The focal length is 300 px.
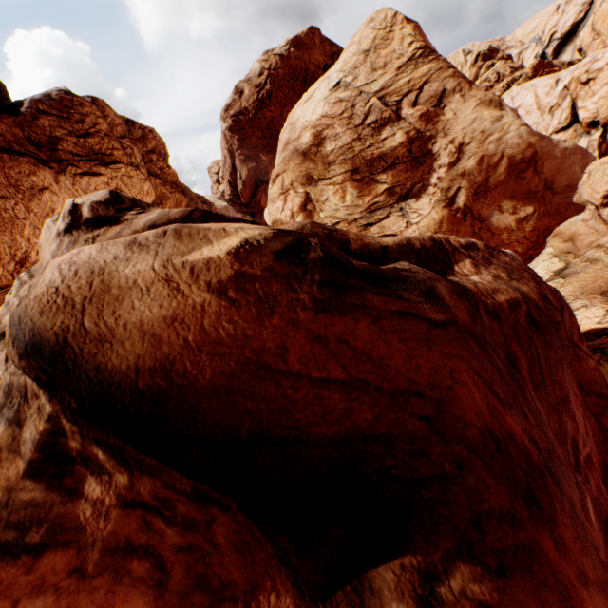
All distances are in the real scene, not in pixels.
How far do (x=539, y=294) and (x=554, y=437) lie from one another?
11.7 feet

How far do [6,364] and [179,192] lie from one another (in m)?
33.4

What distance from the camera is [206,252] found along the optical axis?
3736mm

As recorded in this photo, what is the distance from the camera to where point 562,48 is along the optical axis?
75.7 meters

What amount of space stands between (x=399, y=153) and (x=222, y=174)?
3959 centimetres

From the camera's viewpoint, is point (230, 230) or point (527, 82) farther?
point (527, 82)

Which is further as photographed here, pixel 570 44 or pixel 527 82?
pixel 570 44

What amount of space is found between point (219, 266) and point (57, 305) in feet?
6.52

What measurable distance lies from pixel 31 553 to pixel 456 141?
3069cm

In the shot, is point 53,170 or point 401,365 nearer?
point 401,365

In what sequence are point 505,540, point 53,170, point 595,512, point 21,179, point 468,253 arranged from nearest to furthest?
point 505,540, point 595,512, point 468,253, point 21,179, point 53,170

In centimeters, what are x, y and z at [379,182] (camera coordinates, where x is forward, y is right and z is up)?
(2673, 664, 1065)

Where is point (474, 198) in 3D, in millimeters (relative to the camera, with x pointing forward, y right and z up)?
(24594, 13796, 8569)

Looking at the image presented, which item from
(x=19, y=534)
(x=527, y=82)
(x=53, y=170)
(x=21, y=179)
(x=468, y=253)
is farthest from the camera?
(x=527, y=82)

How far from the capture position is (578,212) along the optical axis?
77.4 ft

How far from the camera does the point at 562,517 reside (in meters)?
3.86

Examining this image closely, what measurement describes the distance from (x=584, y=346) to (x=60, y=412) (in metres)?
12.2

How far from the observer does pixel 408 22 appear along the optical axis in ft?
95.0

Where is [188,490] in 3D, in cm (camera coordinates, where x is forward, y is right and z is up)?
(313, -119, -192)

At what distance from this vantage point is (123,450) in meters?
3.20

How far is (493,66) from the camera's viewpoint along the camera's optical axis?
64.3 metres

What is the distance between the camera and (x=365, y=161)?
26.5 metres

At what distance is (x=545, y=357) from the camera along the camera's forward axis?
6.41 m
